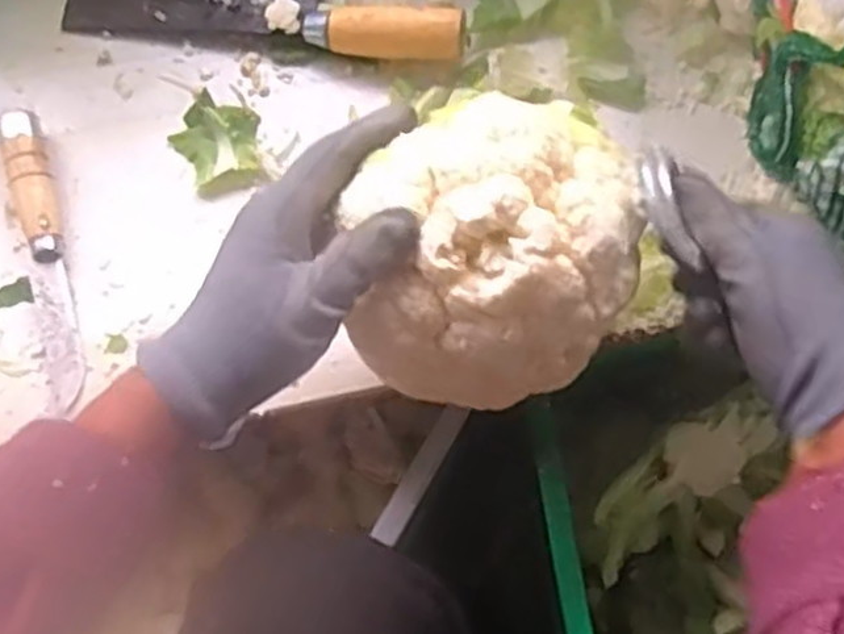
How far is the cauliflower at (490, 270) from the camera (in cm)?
42.9
